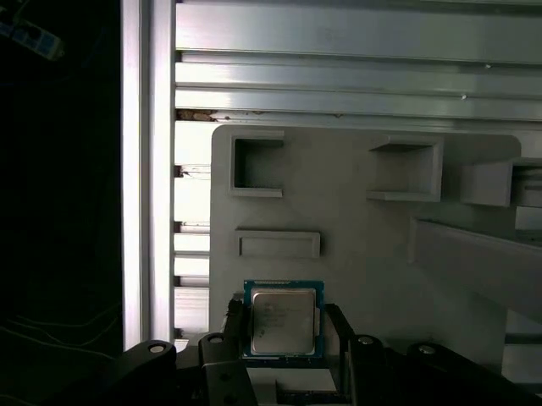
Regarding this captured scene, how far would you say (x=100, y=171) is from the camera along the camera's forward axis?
106.2 centimetres

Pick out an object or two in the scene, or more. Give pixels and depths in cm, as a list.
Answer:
- tray (356, 246): 23.6 cm
- cpu (283, 315): 15.8 cm

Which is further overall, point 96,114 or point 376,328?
point 96,114

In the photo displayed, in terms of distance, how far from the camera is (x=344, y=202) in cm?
23.3

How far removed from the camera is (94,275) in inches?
43.03

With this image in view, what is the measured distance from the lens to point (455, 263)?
184 millimetres

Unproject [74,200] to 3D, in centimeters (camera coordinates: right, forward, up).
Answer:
(-62.7, 106.9, 2.8)

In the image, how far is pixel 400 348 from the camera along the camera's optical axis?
0.24 meters

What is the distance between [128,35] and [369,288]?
9.60 inches

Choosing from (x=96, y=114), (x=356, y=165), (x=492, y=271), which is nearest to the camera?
(x=492, y=271)

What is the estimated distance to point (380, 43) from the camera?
0.761 feet

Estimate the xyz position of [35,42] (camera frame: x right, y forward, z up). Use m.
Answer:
(-0.716, 1.018, 0.512)

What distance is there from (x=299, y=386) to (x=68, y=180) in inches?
42.34

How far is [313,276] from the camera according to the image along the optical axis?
23.8 centimetres

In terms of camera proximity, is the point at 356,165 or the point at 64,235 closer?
the point at 356,165

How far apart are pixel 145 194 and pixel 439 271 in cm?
20.1

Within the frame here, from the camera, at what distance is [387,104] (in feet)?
0.78

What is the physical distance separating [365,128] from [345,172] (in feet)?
0.12
